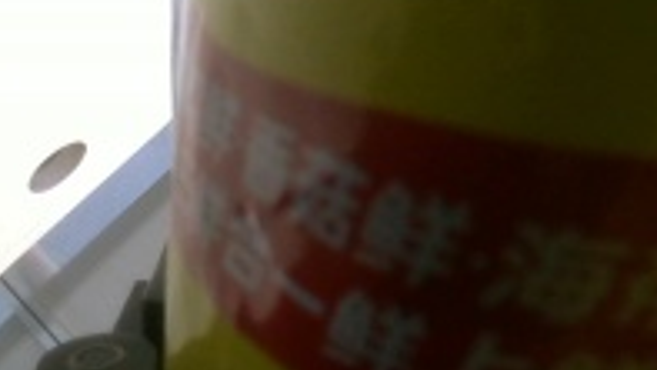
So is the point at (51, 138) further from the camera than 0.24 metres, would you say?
Yep.
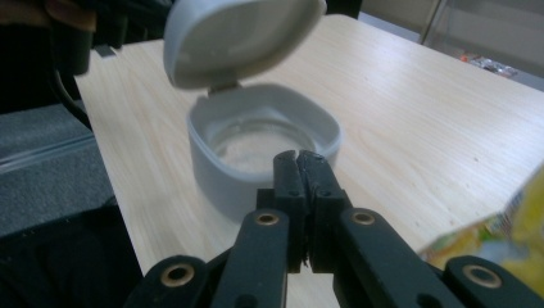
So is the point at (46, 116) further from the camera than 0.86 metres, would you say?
Yep.
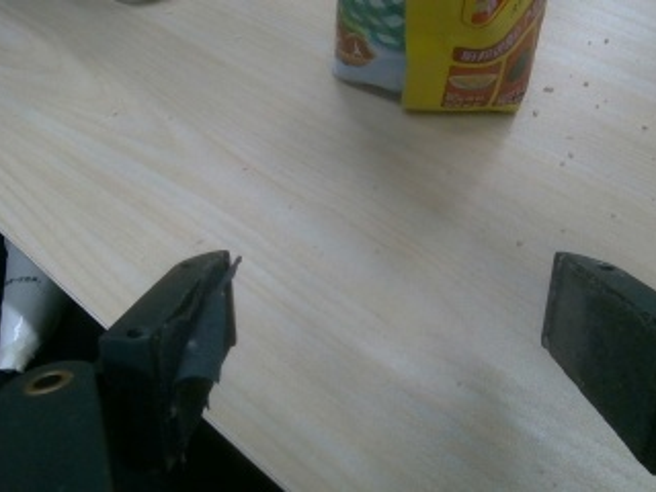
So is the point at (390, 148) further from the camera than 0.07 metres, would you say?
Yep.
